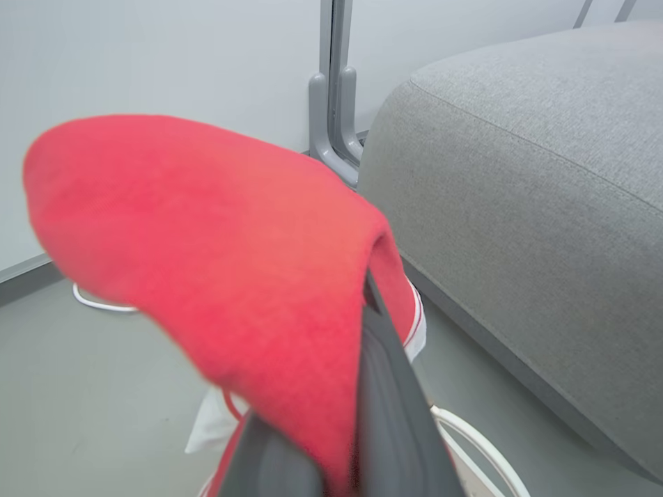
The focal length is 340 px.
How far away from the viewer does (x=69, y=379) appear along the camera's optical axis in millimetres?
483

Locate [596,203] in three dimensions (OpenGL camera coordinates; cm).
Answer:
(22.6, 3.8, -27.2)

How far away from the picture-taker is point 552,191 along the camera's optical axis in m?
0.29

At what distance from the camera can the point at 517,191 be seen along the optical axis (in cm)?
31.6

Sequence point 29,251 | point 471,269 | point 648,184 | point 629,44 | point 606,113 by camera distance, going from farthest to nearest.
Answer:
point 29,251, point 629,44, point 471,269, point 606,113, point 648,184

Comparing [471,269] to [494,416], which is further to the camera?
[494,416]

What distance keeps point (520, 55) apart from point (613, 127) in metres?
0.18

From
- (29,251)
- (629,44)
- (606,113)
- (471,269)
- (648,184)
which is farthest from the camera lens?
(29,251)

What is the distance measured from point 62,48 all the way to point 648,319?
67.0 cm

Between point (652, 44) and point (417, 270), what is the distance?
47.7cm

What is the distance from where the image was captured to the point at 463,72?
388mm

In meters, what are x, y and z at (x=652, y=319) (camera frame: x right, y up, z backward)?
(0.261, -0.058, -0.255)

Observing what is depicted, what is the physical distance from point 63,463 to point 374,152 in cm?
55.5

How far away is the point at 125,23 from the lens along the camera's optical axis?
420mm

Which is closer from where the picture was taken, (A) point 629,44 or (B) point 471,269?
(B) point 471,269

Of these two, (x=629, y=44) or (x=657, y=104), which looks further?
(x=629, y=44)

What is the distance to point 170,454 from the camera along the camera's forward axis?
0.43 meters

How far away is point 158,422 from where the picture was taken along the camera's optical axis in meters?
0.45

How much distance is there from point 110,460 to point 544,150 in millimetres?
598

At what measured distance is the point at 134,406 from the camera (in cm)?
46.3

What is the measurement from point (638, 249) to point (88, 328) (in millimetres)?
694

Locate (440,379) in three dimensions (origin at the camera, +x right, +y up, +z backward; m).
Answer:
(0.161, -0.191, -0.493)

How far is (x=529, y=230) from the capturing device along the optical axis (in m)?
0.32
